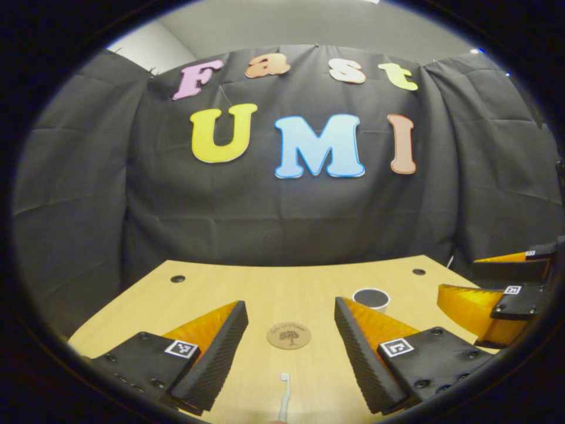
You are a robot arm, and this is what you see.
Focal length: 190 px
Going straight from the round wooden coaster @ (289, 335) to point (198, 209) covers 755mm.
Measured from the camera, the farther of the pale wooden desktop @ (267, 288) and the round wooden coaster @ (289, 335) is the pale wooden desktop.
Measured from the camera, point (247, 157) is 820mm away.
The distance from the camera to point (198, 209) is 862mm.
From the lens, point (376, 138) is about 742mm away.
